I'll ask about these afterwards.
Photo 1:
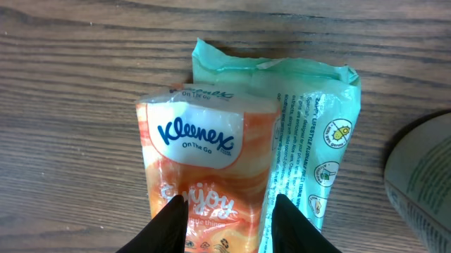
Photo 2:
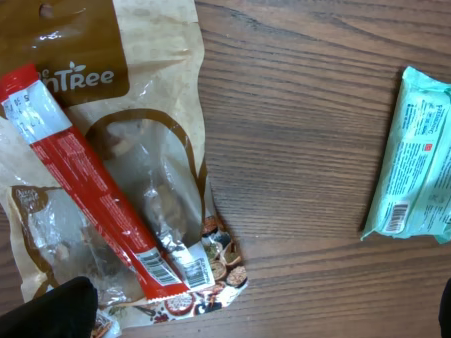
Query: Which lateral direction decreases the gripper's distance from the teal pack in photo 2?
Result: Right.
